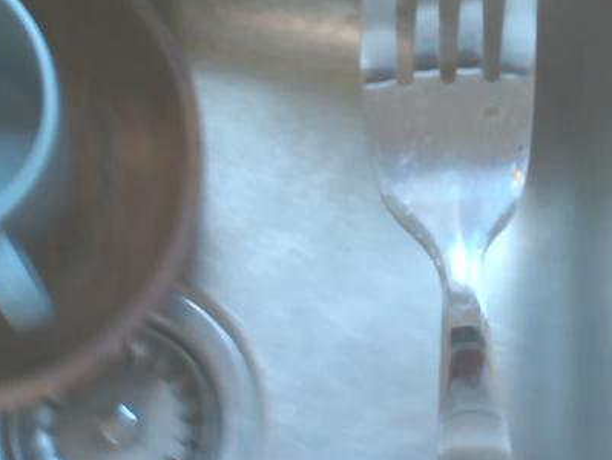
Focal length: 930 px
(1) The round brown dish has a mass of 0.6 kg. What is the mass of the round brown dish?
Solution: 0.6 kg
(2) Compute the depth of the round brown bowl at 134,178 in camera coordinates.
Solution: 0.352 meters.
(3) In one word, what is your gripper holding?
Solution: Nothing
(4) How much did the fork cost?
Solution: I can't tell from the photo.
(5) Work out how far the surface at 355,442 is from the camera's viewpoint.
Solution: 0.358 meters.
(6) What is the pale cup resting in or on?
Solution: The pale cup is resting in a round brown dish.
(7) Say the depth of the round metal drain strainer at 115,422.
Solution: 0.356 meters.
